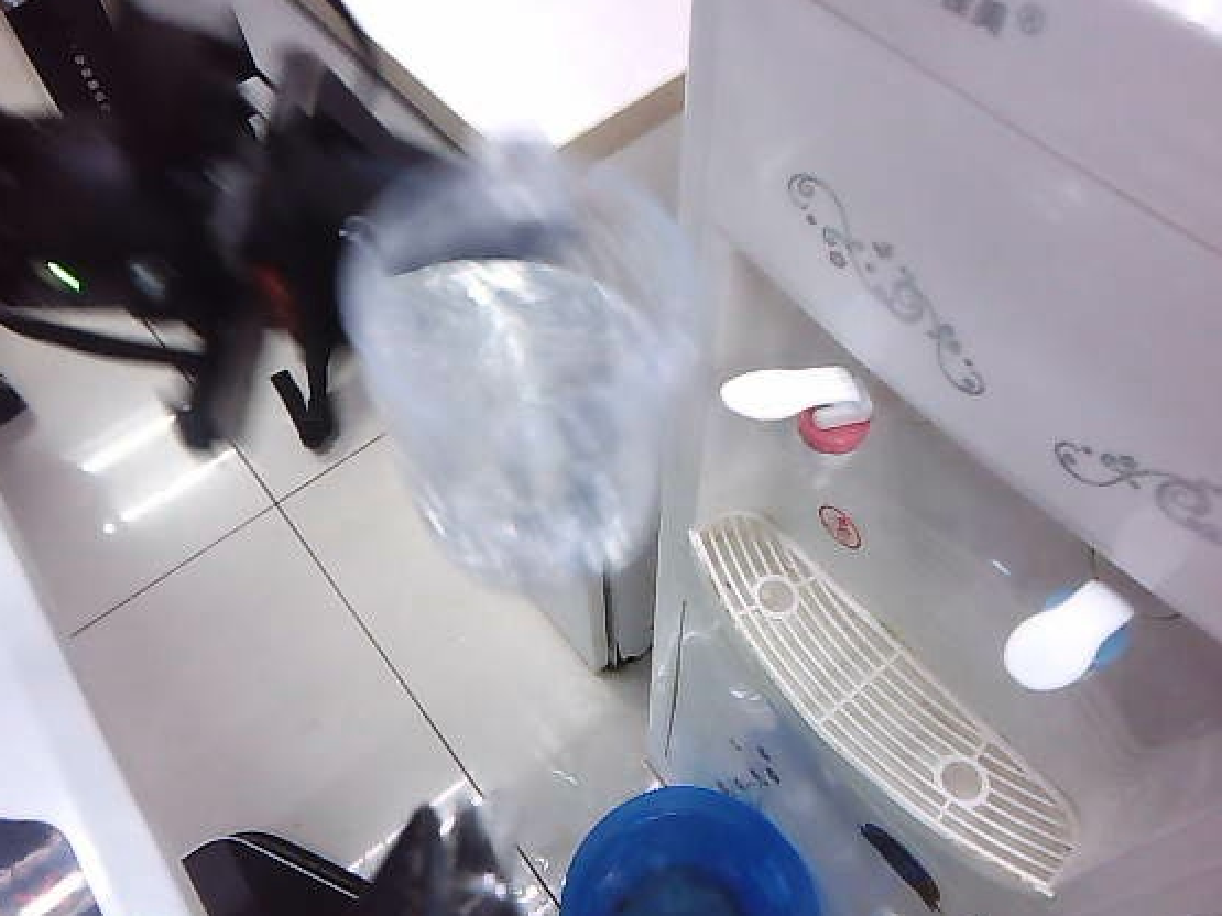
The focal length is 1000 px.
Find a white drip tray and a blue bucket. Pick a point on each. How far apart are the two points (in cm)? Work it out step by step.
White drip tray: at (862, 690), depth ≈ 49.9 cm
Blue bucket: at (685, 877), depth ≈ 87.2 cm
Difference in the image plane ≈ 25.9 cm
Depth difference = 87.2 - 49.9 = 37.3 cm
Straight-line distance = √(difference in the image plane² + depth difference²) = √(25.9² + 37.3²) = 45.4 cm
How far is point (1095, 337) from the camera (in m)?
0.25
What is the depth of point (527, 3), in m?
0.54
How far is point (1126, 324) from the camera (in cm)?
23.9
